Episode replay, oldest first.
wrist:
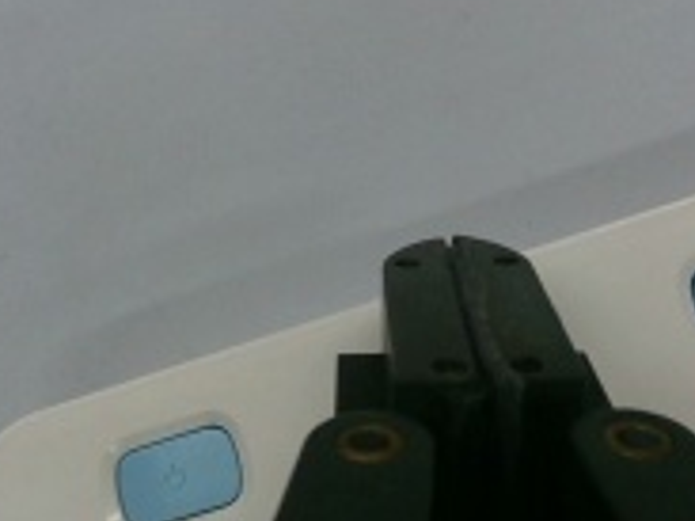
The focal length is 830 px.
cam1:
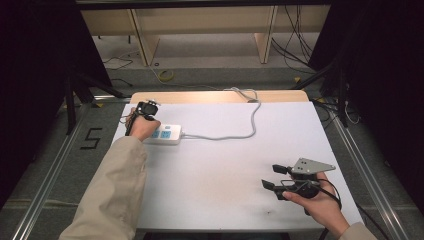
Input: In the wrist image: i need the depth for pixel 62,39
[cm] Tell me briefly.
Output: Looking through the camera, pixel 62,39 is about 17.3 centimeters away.
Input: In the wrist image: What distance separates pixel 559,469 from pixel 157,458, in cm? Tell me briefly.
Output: Taking depth into account, pixel 559,469 and pixel 157,458 are 6.4 centimeters apart.
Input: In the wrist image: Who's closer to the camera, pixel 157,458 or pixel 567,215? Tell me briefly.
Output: Checking pixel 157,458 against pixel 567,215, the one with less depth is pixel 157,458.
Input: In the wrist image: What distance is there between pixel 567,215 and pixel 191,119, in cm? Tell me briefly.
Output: As the crow flies, pixel 567,215 to pixel 191,119 is 7.4 centimeters.
